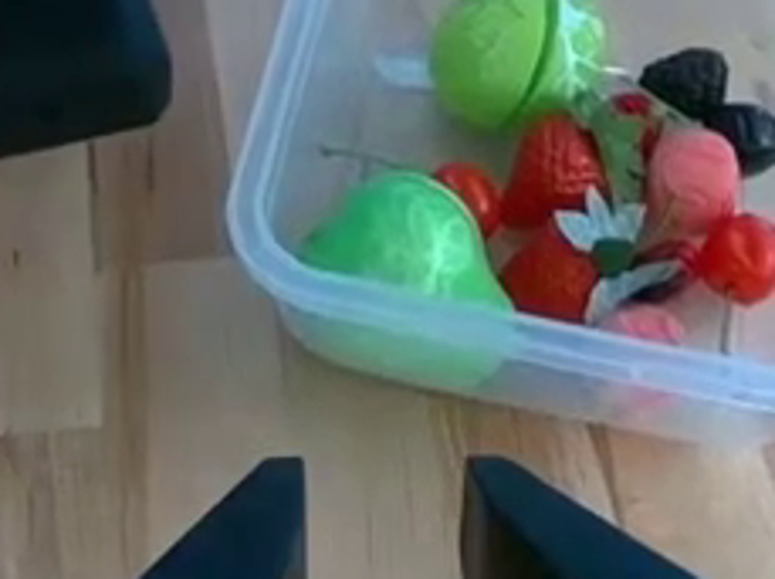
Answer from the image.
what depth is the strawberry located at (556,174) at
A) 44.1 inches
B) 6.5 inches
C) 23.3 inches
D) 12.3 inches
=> D) 12.3 inches
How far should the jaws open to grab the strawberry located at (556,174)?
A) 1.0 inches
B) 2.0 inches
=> A) 1.0 inches
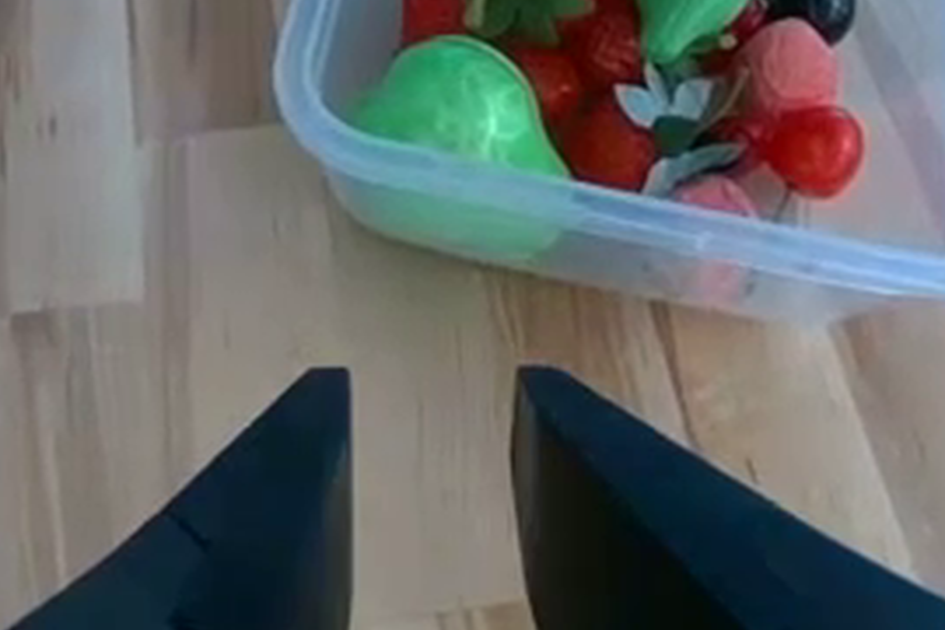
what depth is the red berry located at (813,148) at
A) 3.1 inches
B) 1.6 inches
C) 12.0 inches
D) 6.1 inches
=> C) 12.0 inches
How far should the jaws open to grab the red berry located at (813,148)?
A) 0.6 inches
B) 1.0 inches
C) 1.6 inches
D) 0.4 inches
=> B) 1.0 inches
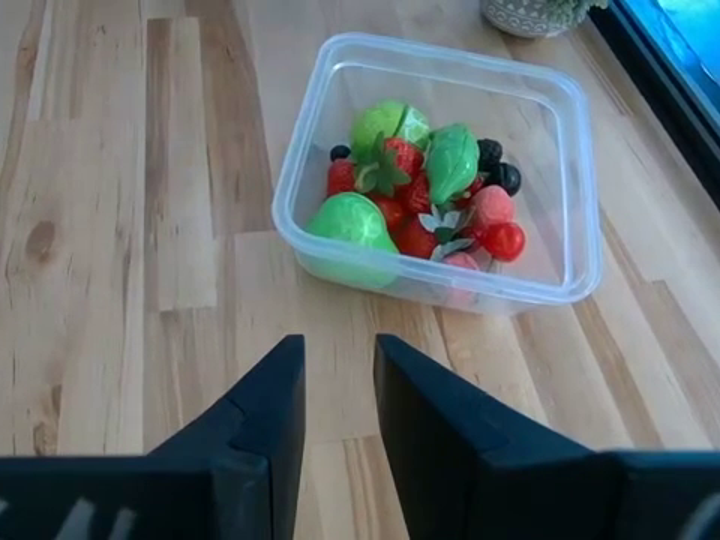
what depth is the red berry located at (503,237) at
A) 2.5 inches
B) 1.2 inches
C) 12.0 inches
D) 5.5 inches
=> C) 12.0 inches
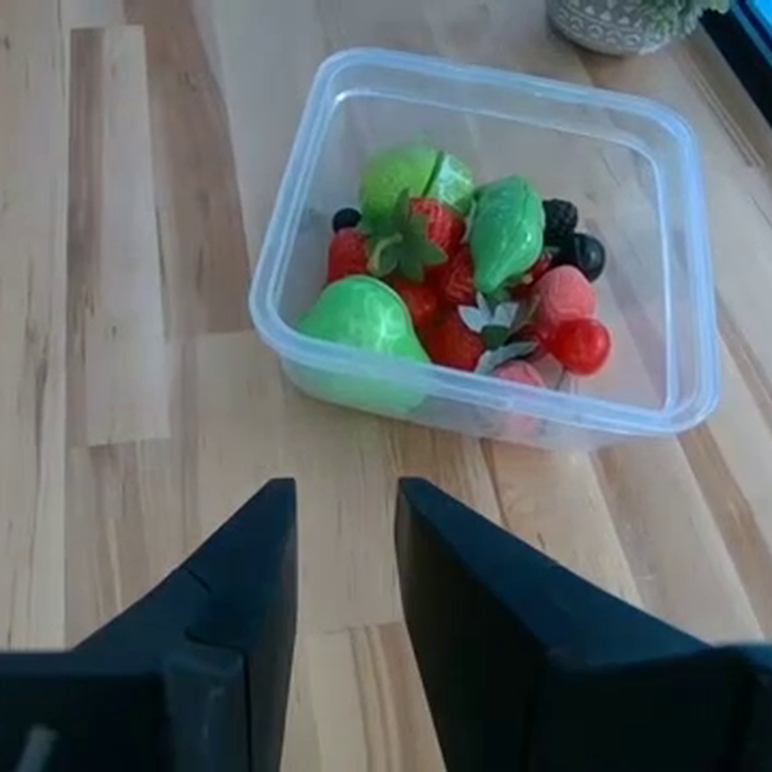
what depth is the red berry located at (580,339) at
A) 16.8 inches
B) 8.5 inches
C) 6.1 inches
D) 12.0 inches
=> D) 12.0 inches
